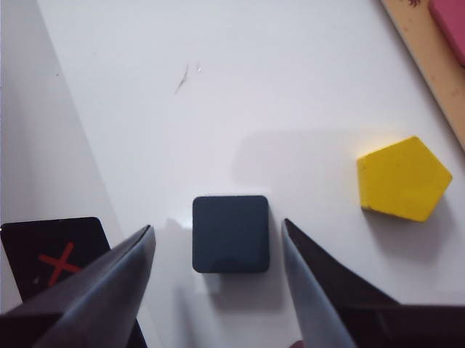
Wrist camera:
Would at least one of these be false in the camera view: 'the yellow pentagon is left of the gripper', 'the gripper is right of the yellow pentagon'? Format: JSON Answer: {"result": "yes"}
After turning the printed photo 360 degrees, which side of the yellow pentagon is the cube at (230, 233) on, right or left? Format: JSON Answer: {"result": "left"}
